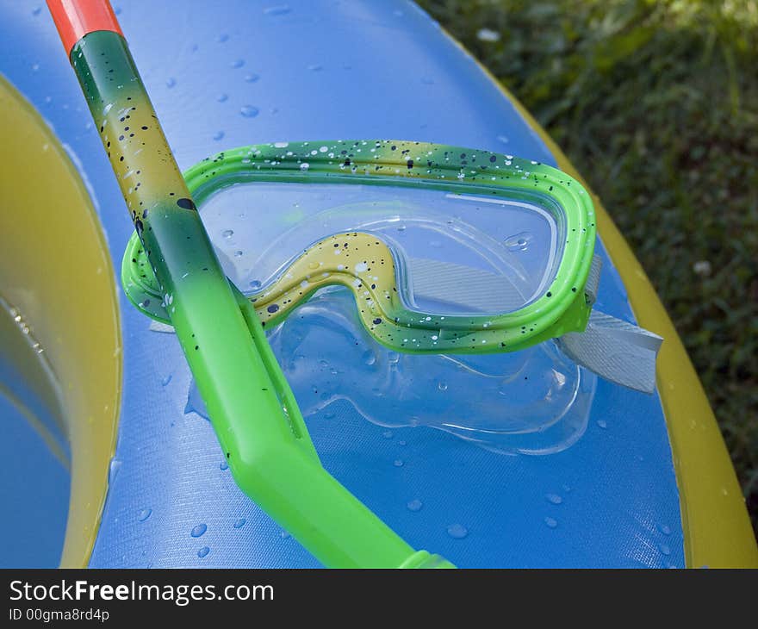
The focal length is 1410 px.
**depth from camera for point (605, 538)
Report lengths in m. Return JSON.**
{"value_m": 0.44}

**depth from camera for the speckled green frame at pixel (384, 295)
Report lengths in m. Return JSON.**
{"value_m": 0.44}

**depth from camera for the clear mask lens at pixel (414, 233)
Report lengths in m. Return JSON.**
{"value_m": 0.47}

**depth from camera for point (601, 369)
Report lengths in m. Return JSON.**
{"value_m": 0.45}

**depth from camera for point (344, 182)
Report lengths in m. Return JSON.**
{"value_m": 0.48}

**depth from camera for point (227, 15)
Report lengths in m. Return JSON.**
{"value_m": 0.57}

